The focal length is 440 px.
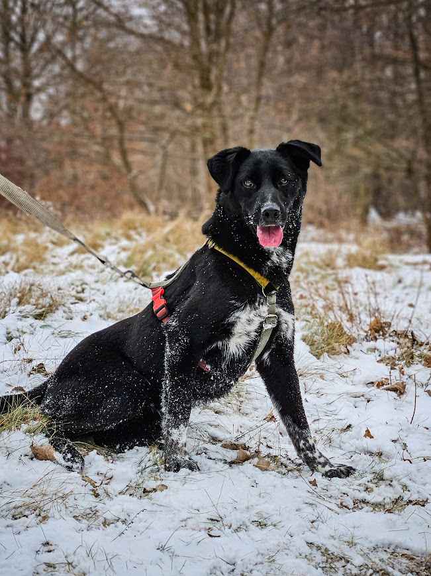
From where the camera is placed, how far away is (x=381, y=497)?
86.5 inches

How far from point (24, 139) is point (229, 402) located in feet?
34.9

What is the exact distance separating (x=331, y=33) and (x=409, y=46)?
6.90 ft

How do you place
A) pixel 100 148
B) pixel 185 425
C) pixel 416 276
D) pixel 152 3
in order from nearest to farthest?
pixel 185 425 < pixel 416 276 < pixel 152 3 < pixel 100 148

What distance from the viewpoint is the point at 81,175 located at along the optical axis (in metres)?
12.0

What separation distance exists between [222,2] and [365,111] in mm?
5726

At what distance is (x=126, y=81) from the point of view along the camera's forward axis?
9898 millimetres

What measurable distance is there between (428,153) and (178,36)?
20.2 ft

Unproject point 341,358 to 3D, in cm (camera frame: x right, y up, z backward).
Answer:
(107, -60, -377)

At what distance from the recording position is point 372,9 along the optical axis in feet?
27.4

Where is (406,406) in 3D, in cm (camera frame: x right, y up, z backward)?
(130, -81, -301)

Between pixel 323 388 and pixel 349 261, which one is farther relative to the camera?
pixel 349 261

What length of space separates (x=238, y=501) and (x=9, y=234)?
591cm

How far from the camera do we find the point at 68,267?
554 cm

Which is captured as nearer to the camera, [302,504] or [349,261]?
[302,504]

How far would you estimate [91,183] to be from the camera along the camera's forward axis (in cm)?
1155

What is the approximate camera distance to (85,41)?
10836 millimetres

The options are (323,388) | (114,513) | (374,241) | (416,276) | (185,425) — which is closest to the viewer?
(114,513)

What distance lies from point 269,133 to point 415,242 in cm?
534

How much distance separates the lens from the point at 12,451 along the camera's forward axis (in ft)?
7.30

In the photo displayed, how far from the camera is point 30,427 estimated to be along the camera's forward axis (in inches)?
93.2

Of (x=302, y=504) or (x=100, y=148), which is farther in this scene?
(x=100, y=148)

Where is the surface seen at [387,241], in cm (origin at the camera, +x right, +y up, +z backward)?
(406, 109, -1043)
